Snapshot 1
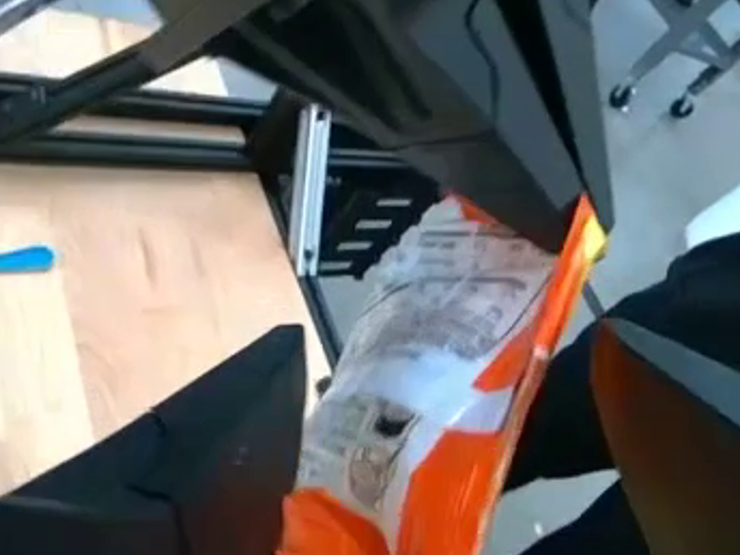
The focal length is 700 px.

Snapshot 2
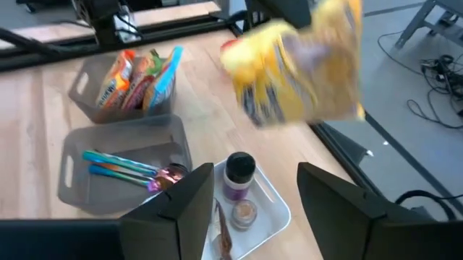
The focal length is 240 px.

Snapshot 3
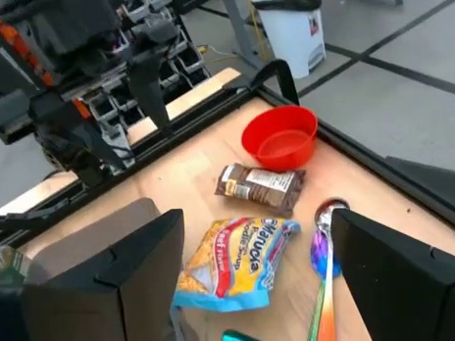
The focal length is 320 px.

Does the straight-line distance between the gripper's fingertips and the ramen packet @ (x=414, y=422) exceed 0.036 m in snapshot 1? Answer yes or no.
No.
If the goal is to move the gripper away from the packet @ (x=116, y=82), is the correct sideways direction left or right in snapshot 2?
Right.
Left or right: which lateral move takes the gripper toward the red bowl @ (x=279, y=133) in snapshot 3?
Right.
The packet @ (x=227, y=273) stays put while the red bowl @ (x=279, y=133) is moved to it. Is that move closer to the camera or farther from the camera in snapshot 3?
Closer.
